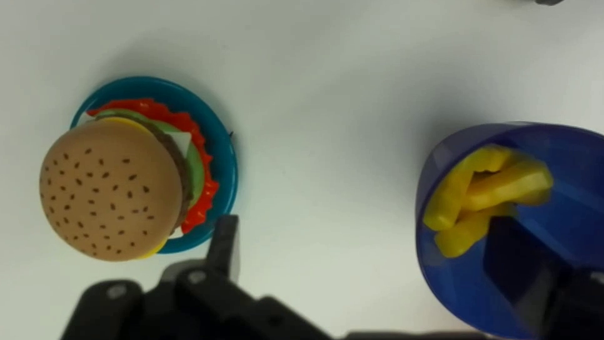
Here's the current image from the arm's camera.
- Say how far point 601,200 is from point 157,68. Use centimetres. Round it.
- Estimated: 21 cm.
- distance camera point 319,24
Use centimetres. Round it.
- Somewhere near 23 cm.
- Estimate how far from the lens point 443,4 is. Use centimetres. Round it.
- About 22 cm from the camera.
- depth from camera for point 217,108
Use centimetres. Round it.
- Its depth is about 24 cm.
- Find the distance between point 146,270 and the camera. Use centimetres. Round it.
- Around 27 cm.
